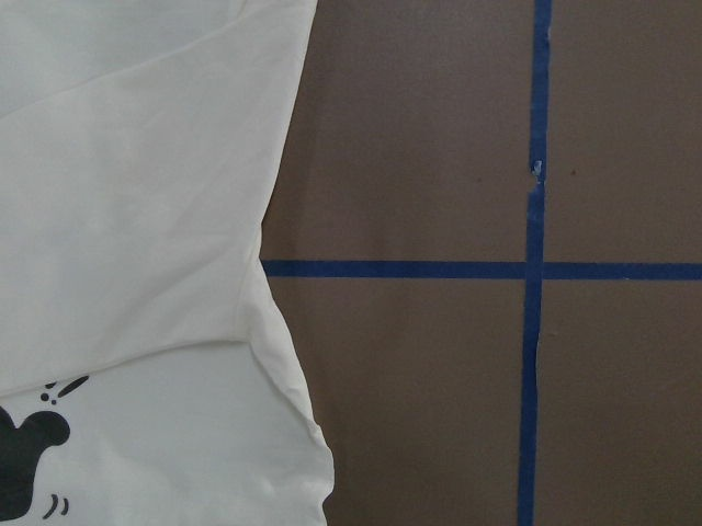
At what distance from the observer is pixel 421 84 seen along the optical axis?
11.45 inches

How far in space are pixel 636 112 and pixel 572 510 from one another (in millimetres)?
238

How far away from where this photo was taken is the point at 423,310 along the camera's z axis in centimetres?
29.7

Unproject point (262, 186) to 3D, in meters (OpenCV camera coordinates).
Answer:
(-0.051, -0.043, 0.291)

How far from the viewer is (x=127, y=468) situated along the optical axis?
29.1 centimetres

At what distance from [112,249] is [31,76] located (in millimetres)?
111

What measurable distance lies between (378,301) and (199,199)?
119 mm

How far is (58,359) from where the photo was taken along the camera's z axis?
287mm

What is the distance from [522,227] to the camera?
295 millimetres

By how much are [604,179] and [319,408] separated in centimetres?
21.3

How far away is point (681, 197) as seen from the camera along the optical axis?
295 millimetres

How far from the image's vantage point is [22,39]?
288 millimetres

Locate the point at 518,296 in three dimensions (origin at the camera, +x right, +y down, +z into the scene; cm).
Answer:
(9.7, 2.1, 29.7)

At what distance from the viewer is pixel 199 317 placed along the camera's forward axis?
0.947ft

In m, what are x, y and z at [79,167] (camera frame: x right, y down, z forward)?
(-0.154, -0.053, 0.285)

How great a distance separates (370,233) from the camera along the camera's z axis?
11.58 inches

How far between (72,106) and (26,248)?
84 mm

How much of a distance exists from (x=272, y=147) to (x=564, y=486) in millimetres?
265
